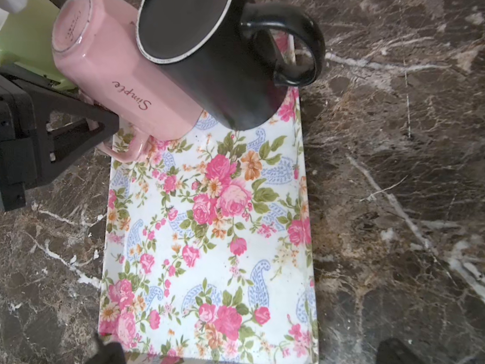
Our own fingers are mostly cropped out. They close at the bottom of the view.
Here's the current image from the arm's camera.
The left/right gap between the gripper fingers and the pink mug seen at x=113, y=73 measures 101 mm left.
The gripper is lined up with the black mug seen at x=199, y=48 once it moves 29 mm left and 86 mm up.
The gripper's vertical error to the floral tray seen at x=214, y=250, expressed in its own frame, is 63 mm down.
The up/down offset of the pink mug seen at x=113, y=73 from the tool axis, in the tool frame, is 70 mm up.
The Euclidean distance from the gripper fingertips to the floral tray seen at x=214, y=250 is 153 mm.
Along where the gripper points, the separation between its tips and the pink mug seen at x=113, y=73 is 160 mm.
